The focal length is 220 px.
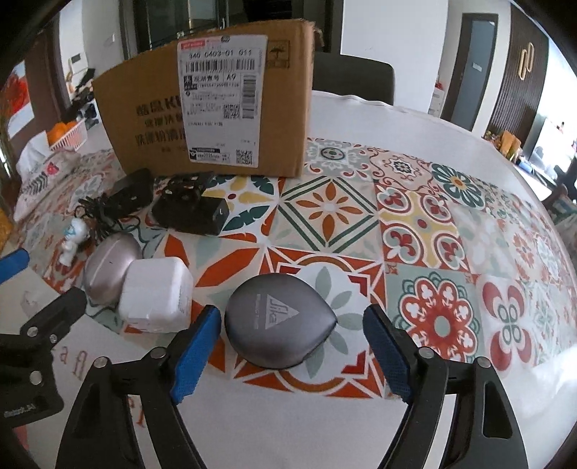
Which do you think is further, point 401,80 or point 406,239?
point 401,80

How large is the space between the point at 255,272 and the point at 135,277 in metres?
0.083

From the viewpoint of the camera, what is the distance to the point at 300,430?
0.093 m

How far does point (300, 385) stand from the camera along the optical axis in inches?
4.33

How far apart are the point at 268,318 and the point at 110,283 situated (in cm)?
12.0

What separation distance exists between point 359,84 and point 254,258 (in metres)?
0.686

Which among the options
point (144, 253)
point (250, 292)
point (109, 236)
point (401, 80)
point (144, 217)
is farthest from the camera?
point (401, 80)

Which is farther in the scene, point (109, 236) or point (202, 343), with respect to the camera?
point (109, 236)

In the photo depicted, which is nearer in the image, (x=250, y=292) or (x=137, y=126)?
(x=250, y=292)

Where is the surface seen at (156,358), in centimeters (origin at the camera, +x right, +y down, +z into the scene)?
(-5.1, 4.2, 6.5)

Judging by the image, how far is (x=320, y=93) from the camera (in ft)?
1.453

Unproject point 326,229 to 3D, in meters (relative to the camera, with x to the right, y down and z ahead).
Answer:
(0.028, -0.015, 0.180)

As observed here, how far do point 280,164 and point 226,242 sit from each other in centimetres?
9.1

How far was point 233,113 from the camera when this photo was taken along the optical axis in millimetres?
155

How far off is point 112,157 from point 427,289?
0.509 m

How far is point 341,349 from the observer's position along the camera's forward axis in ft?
0.403

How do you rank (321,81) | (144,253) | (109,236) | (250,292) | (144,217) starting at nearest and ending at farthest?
(250,292), (109,236), (144,253), (144,217), (321,81)

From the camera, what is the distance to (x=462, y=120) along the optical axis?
223.8cm

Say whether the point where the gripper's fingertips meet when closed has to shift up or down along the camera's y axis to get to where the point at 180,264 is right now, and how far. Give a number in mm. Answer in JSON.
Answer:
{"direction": "up", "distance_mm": 26}

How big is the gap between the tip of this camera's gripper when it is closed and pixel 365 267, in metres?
0.065

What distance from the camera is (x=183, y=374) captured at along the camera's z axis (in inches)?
2.57

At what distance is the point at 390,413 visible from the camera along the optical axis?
96mm

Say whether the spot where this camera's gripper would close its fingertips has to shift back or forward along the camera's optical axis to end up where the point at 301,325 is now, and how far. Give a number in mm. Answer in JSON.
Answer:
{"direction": "back", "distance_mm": 23}

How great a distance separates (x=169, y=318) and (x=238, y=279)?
5.7cm

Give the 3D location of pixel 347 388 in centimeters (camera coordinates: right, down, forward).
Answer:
(3.2, 8.1, 10.8)

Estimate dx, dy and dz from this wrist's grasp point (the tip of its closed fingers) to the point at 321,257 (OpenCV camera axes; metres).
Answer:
(0.021, -0.030, 0.034)

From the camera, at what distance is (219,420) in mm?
95
